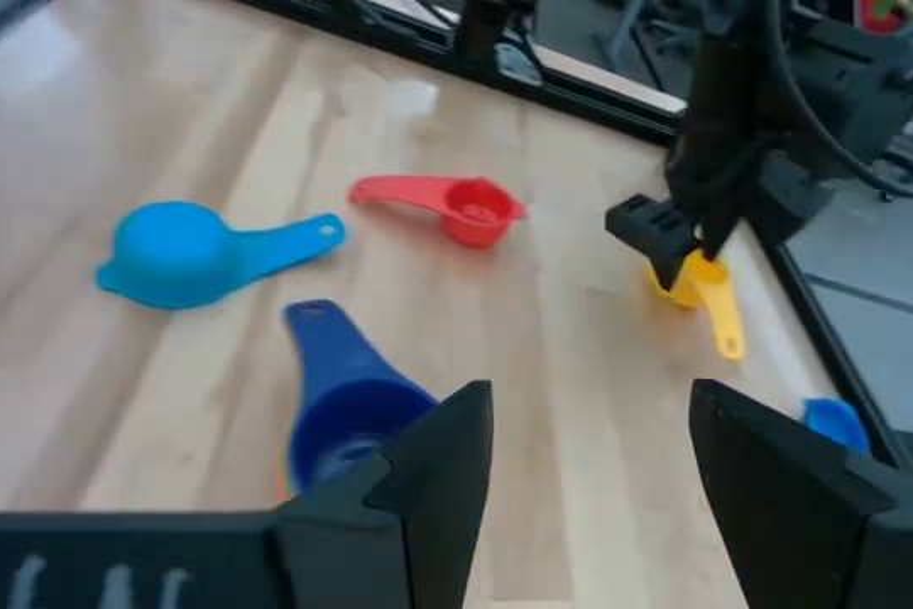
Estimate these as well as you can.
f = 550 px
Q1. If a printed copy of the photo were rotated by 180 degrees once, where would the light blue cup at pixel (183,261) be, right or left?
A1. right

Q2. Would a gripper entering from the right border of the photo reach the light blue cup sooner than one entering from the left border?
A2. no

